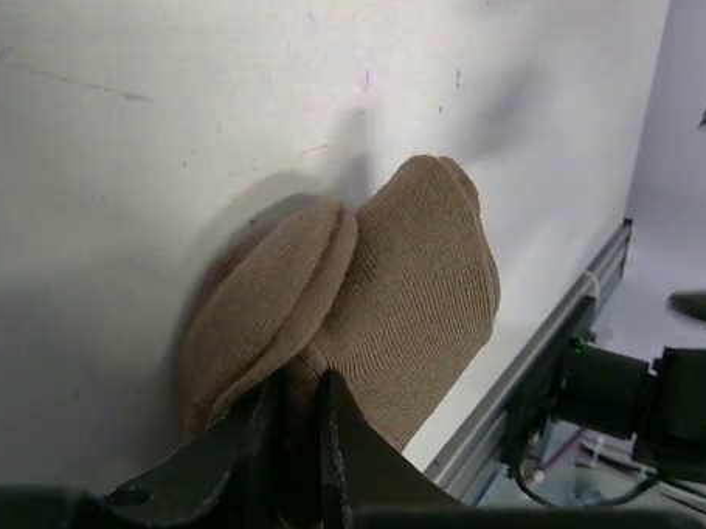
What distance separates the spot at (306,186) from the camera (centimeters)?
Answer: Roughly 16.0 cm.
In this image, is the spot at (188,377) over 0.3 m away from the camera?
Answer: no
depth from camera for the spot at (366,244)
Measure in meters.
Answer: 0.148 m or so.
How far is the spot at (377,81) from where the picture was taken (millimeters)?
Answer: Roughly 179 mm from the viewpoint.
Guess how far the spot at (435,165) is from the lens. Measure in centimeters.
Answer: It's about 15.3 cm away.
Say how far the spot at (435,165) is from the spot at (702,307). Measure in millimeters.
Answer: Estimated: 91 mm.
